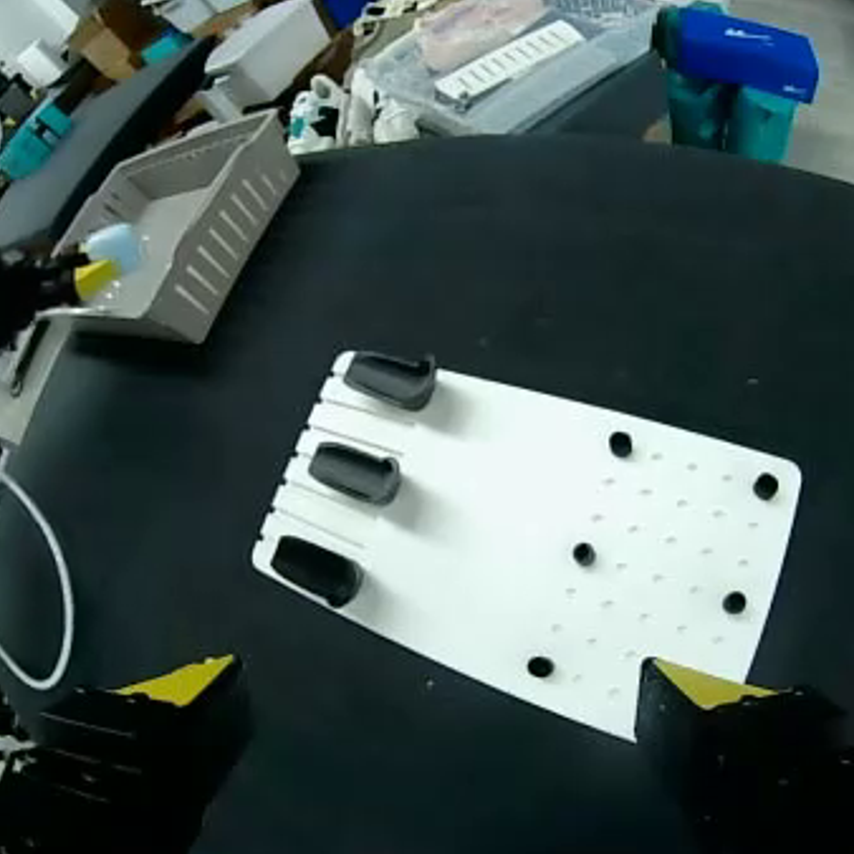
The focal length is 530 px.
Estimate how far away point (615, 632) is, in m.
0.245
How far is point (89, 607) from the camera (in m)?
0.402
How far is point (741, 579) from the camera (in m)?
0.229
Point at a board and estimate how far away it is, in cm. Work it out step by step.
Location: (486, 521)
Opposite edges: (483, 682), (563, 400)
Size in the image = √((563 − 483)² + (682 − 400)²) = 293 px
True size ≈ 15.9 cm
Distance from the camera = focal length × true size ÷ size in the image = 530 × 15.9 ÷ 293 = 28.8 cm
